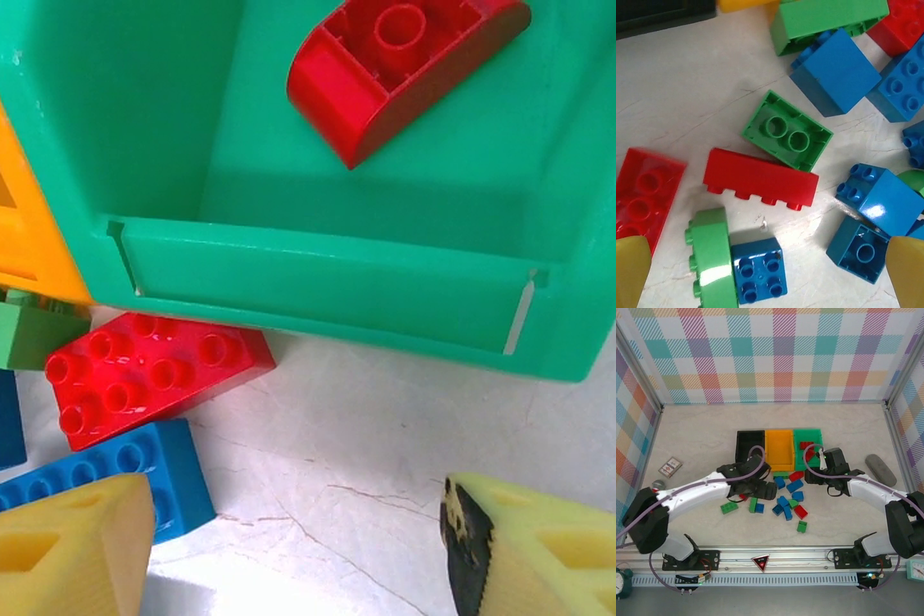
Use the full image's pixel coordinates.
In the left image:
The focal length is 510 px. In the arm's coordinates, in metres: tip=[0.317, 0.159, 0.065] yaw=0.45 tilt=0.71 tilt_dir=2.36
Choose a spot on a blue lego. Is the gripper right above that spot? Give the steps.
Blue lego: pixel (180, 477)
Spot straight below the gripper: (347, 468)
Gap right in the image ≈ -0.046 m
Gap up in the image ≈ -0.002 m
Image right, in the arm's axes = (cos(yaw), sin(yaw)) = (cos(0.45), sin(0.45)) = (0.900, 0.435)
Image up, in the arm's axes = (-sin(yaw), cos(yaw)) = (-0.435, 0.900)
Move = gap right × image right + gap up × image up = -0.046 × (0.900, 0.435) + (-0.002) × (-0.435, 0.900) = (-0.041, -0.022) m
Goal = tip + move = (0.317, 0.159) + (-0.041, -0.022) = (0.276, 0.137) m
Length of the move = √((-0.041)² + (-0.022)²) = 0.047 m
Lined up (within 0.02 m)? 0.047 ≥ 0.02, so no
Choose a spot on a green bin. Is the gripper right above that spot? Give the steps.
Green bin: pixel (308, 268)
Spot straight below the gripper: (347, 468)
Gap right in the image ≈ 0.001 m
Gap up in the image ≈ 0.046 m
Image right, in the arm's axes = (cos(yaw), sin(yaw)) = (cos(0.45), sin(0.45)) = (0.900, 0.435)
Image up, in the arm's axes = (-sin(yaw), cos(yaw)) = (-0.435, 0.900)
Move = gap right × image right + gap up × image up = 0.001 × (0.900, 0.435) + 0.046 × (-0.435, 0.900) = (-0.019, 0.042) m
Goal = tip + move = (0.317, 0.159) + (-0.019, 0.042) = (0.298, 0.201) m
Length of the move = √((-0.019)² + 0.042²) = 0.046 m
Lined up (within 0.02 m)? 0.046 ≥ 0.02, so no
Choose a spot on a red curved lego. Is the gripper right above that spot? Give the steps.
Red curved lego: pixel (397, 63)
Spot straight below the gripper: (347, 468)
Gap right in the image ≈ 0.022 m
Gap up in the image ≈ 0.106 m
Image right, in the arm's axes = (cos(yaw), sin(yaw)) = (cos(0.45), sin(0.45)) = (0.900, 0.435)
Image up, in the arm's axes = (-sin(yaw), cos(yaw)) = (-0.435, 0.900)
Move = gap right × image right + gap up × image up = 0.022 × (0.900, 0.435) + 0.106 × (-0.435, 0.900) = (-0.026, 0.105) m
Goal = tip + move = (0.317, 0.159) + (-0.026, 0.105) = (0.291, 0.264) m
Length of the move = √((-0.026)² + 0.105²) = 0.108 m
Lined up (within 0.02 m)? 0.108 ≥ 0.02, so no
